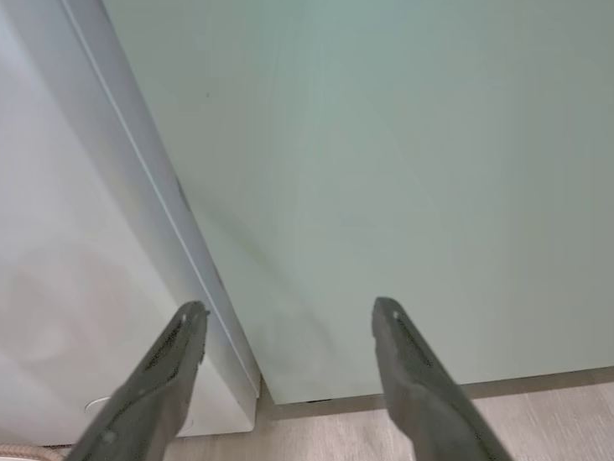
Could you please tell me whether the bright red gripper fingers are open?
They're dark grey, not red, and they're apart.
Measure the point at (585, 348) to the point near (0, 220), straight line.
~18.6 in
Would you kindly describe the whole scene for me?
A large, smooth, pale surface fills most of the view, with a glossy white object standing along its left side. A strip of light, wood-like floor runs along the bottom. Two gripper fingers reach up from the lower edge, with nothing held between them.
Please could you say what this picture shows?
It shows two gripper fingers in front of a large, plain, pale panel, with a white object on the left and a strip of floor below.
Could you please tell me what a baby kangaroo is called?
A joey.
How far off is the point at (233, 450) from the point at (564, 240)?
~16.1 in
Could you figure out which of the point near (0, 220) and the point at (564, 240) is farther away?
the point at (564, 240)
Is the point at (429, 241) more distant from the camera than 4.4 in? Write 1 for yes and 0 for no.
1
